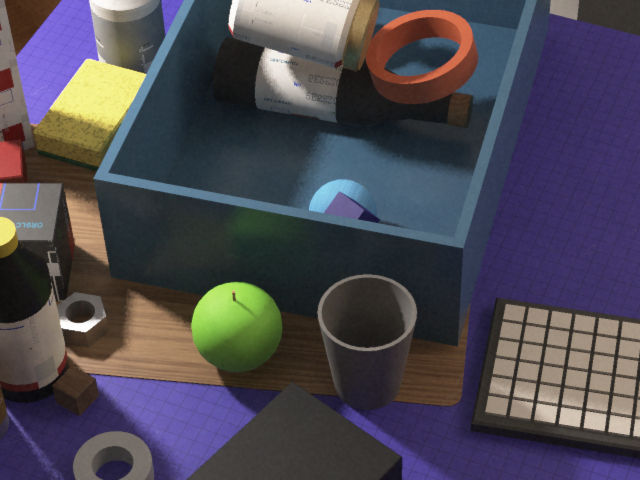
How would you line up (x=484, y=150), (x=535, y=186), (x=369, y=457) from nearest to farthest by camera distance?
1. (x=369, y=457)
2. (x=484, y=150)
3. (x=535, y=186)

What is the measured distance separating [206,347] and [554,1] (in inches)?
64.37

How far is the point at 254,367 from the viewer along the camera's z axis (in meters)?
1.36

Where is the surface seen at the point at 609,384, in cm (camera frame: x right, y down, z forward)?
(22.7, 11.3, 134.0)

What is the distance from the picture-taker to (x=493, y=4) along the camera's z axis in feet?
5.34

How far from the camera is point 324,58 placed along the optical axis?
4.793 feet

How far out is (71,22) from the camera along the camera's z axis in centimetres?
167.2

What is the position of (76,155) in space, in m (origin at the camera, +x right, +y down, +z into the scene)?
(-0.217, -0.075, 1.526)

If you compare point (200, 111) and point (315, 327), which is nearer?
point (315, 327)

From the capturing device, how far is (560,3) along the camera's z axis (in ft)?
9.28

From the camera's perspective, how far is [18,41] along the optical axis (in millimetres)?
2781

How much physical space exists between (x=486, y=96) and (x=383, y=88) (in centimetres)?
13.9

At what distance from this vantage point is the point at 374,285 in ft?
4.36

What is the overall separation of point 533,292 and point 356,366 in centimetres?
20.6

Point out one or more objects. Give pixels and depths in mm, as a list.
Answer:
- cube (75,390): 1340 mm
- bottle (319,90): 1523 mm

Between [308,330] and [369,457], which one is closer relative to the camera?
[369,457]

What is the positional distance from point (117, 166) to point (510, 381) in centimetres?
35.9

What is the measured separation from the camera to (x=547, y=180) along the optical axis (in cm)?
151.3
